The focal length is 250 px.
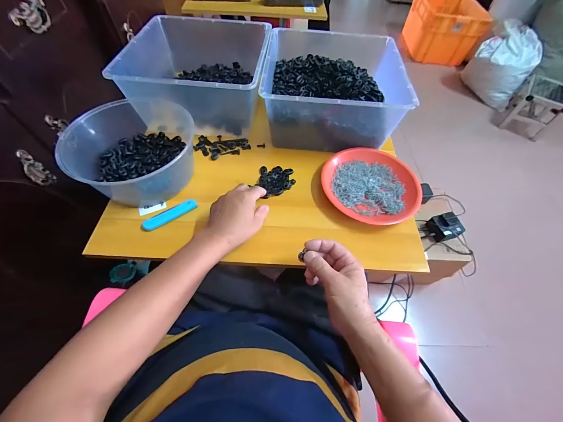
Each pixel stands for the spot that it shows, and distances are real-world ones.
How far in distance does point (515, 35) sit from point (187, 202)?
6.994ft

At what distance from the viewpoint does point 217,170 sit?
1.757ft

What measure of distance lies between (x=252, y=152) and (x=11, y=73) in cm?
43.1

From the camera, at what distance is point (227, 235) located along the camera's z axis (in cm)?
38.2

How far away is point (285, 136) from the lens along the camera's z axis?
22.13 inches

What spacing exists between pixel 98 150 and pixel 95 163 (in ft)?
0.10

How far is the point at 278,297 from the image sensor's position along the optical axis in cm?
45.5

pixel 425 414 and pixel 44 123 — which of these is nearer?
pixel 425 414

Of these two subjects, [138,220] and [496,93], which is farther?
[496,93]

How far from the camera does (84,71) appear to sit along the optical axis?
595 millimetres

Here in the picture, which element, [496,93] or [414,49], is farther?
[414,49]

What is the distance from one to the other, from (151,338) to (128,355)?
0.03m

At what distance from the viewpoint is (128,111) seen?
0.55m

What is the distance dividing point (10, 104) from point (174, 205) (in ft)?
1.05

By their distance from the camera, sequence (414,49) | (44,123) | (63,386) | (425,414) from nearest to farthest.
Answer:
(63,386), (425,414), (44,123), (414,49)

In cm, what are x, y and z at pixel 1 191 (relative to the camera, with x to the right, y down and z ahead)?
(-48.0, -3.3, 42.9)

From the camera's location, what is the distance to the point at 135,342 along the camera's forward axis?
0.911 feet

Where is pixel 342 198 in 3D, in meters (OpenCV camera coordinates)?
(0.122, -0.025, 0.496)

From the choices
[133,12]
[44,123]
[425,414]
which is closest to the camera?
[425,414]

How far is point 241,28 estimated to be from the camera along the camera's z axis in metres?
0.72

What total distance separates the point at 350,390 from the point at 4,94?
2.483 ft

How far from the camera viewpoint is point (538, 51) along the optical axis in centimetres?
140.0

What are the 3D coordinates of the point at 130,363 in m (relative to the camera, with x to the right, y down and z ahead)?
(-0.167, 0.169, 0.278)
